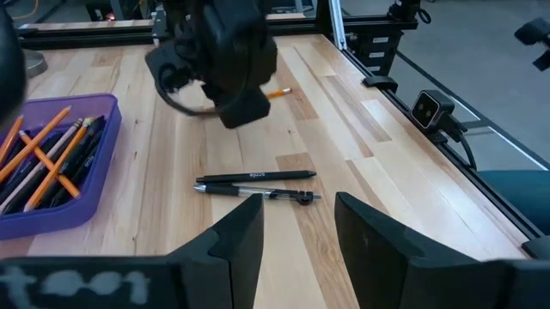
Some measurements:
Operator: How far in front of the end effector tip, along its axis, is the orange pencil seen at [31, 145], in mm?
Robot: 226
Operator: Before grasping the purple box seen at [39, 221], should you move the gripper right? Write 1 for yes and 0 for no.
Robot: 0
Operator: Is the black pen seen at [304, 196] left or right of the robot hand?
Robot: right
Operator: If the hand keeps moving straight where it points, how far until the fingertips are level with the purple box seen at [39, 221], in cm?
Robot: 12.8
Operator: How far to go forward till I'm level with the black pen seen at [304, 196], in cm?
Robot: 18.3
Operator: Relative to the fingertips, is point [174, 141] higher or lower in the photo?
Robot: higher
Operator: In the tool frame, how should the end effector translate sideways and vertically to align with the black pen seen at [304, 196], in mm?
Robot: right 20 / down 93
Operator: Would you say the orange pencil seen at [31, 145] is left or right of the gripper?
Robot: left
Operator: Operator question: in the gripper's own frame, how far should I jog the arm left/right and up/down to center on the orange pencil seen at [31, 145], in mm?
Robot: left 314 / down 46
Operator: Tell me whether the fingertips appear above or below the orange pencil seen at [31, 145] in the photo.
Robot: below
